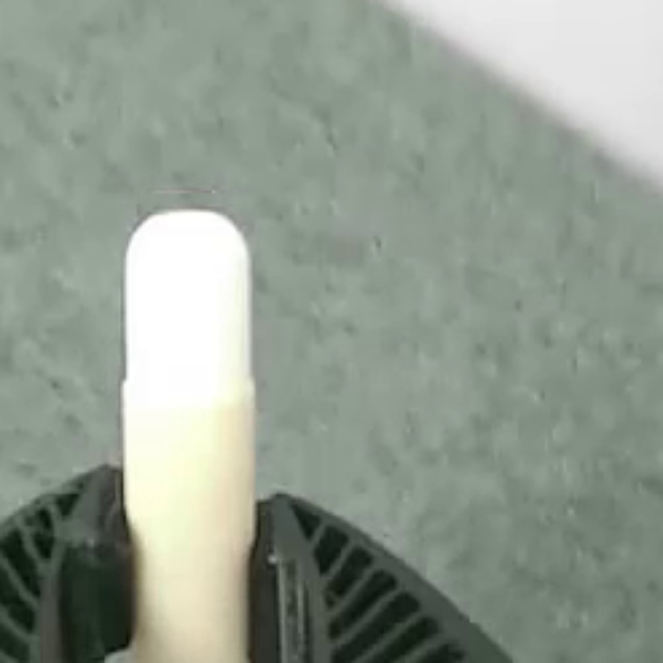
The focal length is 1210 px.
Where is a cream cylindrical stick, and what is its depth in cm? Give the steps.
Location: (186, 267)
Opposite edges: (135, 586), (245, 586)
Size in the image = 245 - 135 = 110 px
Real size ≈ 1.1 cm
Distance from the camera = focal length · real size / size in the image = 1210 · 1.1 / 110 = 12.1 cm
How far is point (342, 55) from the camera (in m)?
0.391
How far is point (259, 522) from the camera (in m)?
0.126
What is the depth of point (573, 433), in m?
0.361
